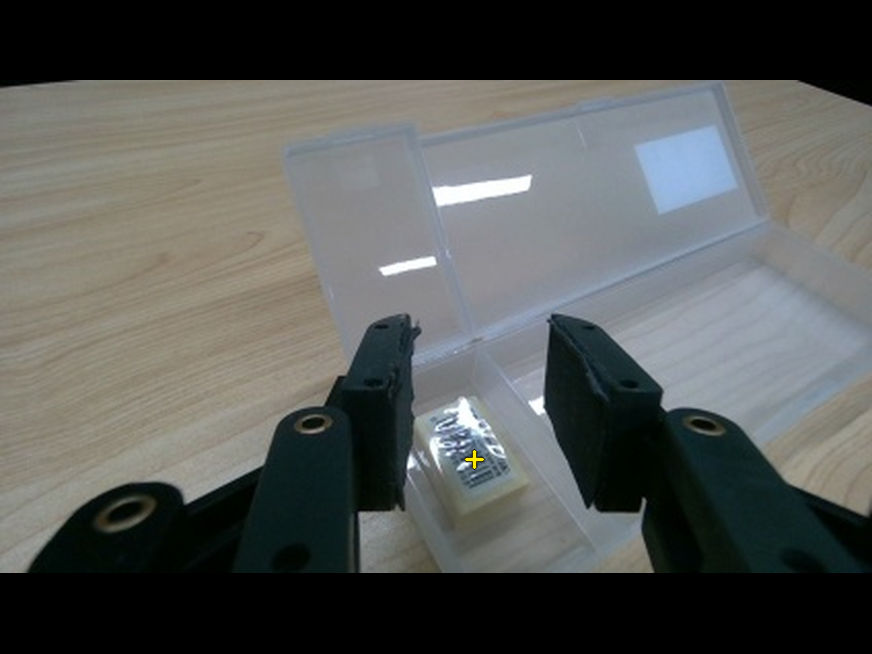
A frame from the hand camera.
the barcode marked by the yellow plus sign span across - 0.016 m
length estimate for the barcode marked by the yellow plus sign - 0.023 m
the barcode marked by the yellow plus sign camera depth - 0.127 m
